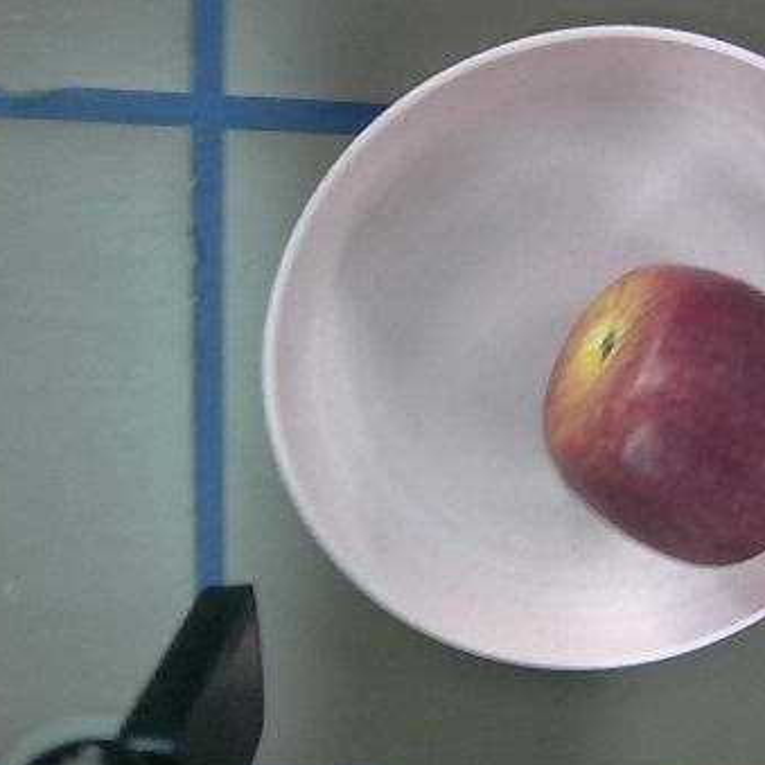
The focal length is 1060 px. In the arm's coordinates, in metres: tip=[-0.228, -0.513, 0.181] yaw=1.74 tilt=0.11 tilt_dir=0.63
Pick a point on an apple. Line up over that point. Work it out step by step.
Apple: at (691, 398)
Going straight down, the gripper lands at: (517, 306)
Offset right in the picture ≈ 0.040 m
Offset up in the picture ≈ -0.005 m
Picture right, in the arm's axes = (cos(yaw), sin(yaw)) = (cos(1.74), sin(1.74)) = (-0.168, 0.986)
Picture up, in the arm's axes = (-sin(yaw), cos(yaw)) = (-0.986, -0.168)
Move = offset right × picture right + offset up × picture up = 0.040 × (-0.168, 0.986) + (-0.005) × (-0.986, -0.168) = (-0.002, 0.040) m
Goal = tip + move = (-0.228, -0.513) + (-0.002, 0.040) = (-0.230, -0.473) m
Length of the move = √((-0.002)² + 0.040²) = 0.040 m
Already lined up (within 0.02 m)? 0.040 ≥ 0.02, so no
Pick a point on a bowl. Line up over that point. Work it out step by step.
Bowl: at (572, 156)
Going straight down, the gripper lands at: (517, 306)
Offset right in the picture ≈ 0.017 m
Offset up in the picture ≈ 0.046 m
Picture right, in the arm's axes = (cos(yaw), sin(yaw)) = (cos(1.74), sin(1.74)) = (-0.168, 0.986)
Picture up, in the arm's axes = (-sin(yaw), cos(yaw)) = (-0.986, -0.168)
Move = offset right × picture right + offset up × picture up = 0.017 × (-0.168, 0.986) + 0.046 × (-0.986, -0.168) = (-0.048, 0.009) m
Goal = tip + move = (-0.228, -0.513) + (-0.048, 0.009) = (-0.276, -0.504) m
Length of the move = √((-0.048)² + 0.009²) = 0.049 m
Already lined up (within 0.02 m)? 0.049 ≥ 0.02, so no
